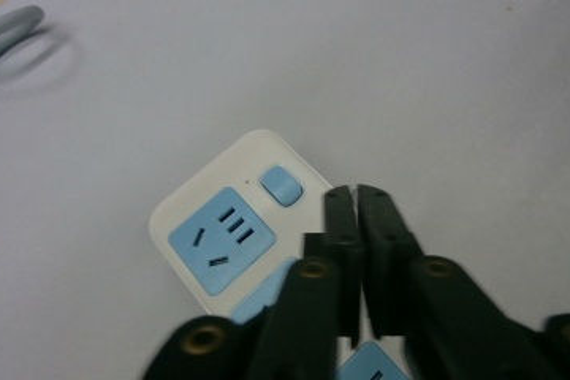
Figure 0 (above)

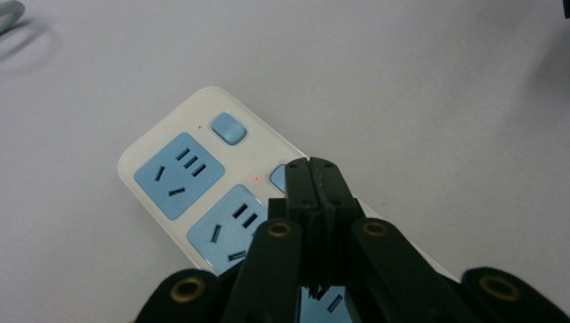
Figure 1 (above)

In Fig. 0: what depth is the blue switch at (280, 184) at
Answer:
0.147 meters
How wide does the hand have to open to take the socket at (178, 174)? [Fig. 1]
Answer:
0.033 meters
